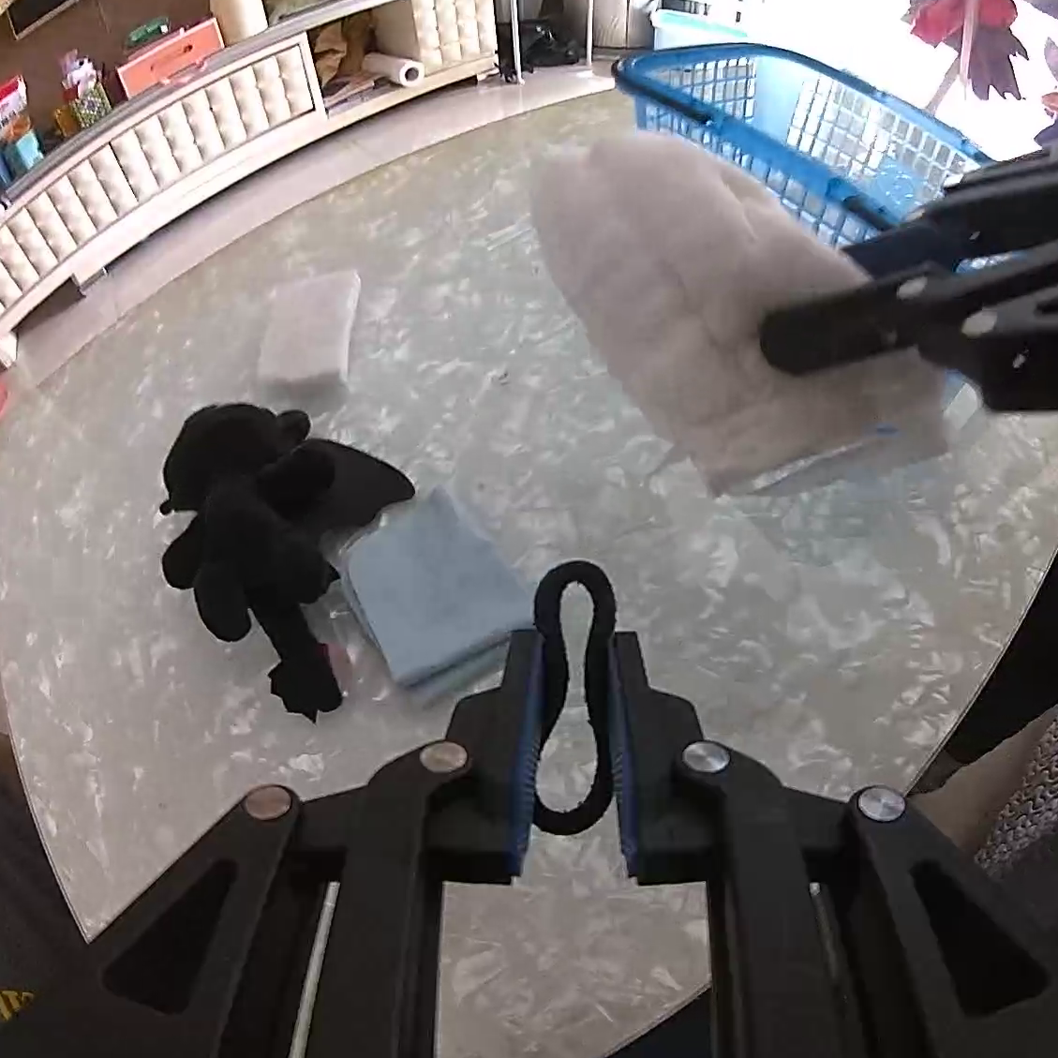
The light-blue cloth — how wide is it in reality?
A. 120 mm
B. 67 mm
B. 67 mm
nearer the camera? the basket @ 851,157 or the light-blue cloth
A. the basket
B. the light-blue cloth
B. the light-blue cloth
